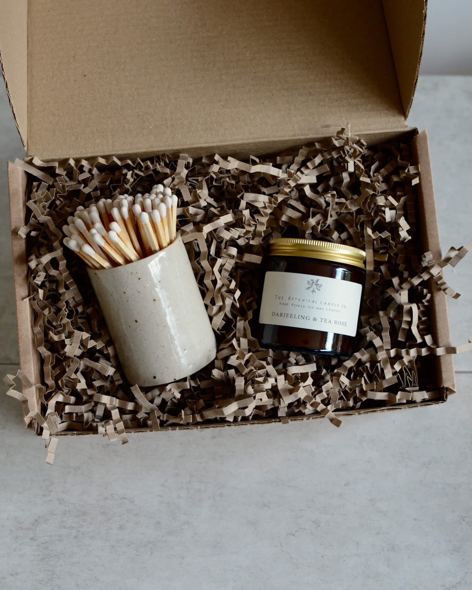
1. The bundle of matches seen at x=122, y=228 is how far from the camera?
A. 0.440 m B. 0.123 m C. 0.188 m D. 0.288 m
A. 0.440 m
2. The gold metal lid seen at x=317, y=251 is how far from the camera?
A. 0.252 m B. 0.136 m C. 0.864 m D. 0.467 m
D. 0.467 m
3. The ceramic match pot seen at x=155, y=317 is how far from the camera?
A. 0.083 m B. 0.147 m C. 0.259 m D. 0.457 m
D. 0.457 m
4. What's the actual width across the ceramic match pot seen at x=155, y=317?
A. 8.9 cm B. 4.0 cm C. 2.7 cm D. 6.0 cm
D. 6.0 cm
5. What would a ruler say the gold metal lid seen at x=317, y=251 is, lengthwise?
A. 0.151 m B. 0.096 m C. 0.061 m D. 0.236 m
C. 0.061 m
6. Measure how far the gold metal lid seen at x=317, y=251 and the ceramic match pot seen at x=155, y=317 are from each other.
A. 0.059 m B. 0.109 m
B. 0.109 m
